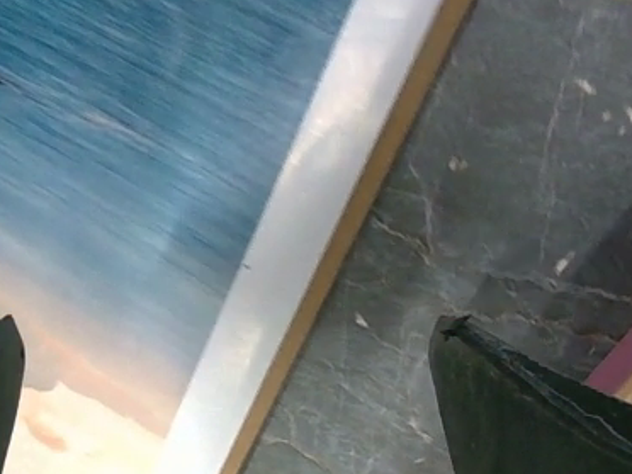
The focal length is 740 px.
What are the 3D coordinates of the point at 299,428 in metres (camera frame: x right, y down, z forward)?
(-0.005, 0.049, 0.186)

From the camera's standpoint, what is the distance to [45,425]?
0.686 feet

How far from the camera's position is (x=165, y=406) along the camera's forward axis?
19.5 cm

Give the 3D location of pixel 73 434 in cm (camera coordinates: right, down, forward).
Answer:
(-7.1, 5.8, 20.6)

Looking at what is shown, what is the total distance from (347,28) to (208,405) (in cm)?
10.1

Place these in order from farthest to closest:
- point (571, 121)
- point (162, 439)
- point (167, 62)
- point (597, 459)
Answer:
point (162, 439) → point (167, 62) → point (571, 121) → point (597, 459)

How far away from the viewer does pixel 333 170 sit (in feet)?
0.55

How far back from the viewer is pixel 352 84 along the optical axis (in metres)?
0.16

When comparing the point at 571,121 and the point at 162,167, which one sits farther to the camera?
the point at 162,167

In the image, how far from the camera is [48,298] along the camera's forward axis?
0.652ft

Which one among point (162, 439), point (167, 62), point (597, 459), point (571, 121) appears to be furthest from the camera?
point (162, 439)

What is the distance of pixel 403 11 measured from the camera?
0.16m

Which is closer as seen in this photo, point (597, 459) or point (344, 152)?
point (597, 459)

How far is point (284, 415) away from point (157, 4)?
0.347ft

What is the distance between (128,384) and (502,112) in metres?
0.12

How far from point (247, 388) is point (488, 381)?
0.08 metres

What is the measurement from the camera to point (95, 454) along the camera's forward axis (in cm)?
20.6

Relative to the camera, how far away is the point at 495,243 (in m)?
0.16

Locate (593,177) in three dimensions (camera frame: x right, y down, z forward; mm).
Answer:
(55, -12, 155)

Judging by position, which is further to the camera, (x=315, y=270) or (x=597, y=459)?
(x=315, y=270)

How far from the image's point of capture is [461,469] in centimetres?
13.4

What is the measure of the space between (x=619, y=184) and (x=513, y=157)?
0.068 feet
